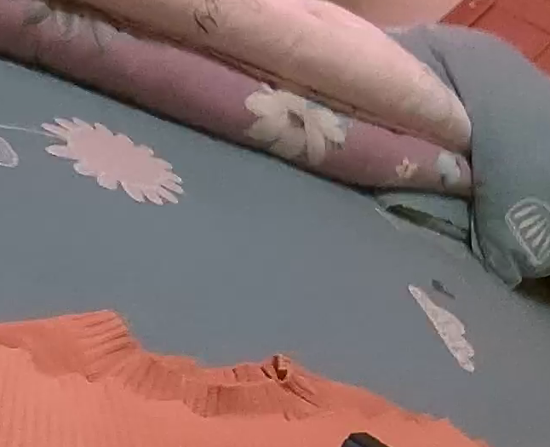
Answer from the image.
Determine whether the spot at pixel (180, 336) is positioned farther from the camera than the spot at pixel (431, 331). Answer: nope
Along the viewing direction, how far away is the spot at pixel (253, 21)? Roughly is fine. Answer: 801 millimetres
Identify the one closer to the camera: the spot at pixel (491, 284) or the spot at pixel (9, 180). Answer: the spot at pixel (9, 180)
How much distance separates the camera from the spot at pixel (23, 372)? Roughly is fine. Answer: 283 millimetres
Is the separation between the spot at pixel (460, 53) and the camera under 2000 millimetres? Answer: yep
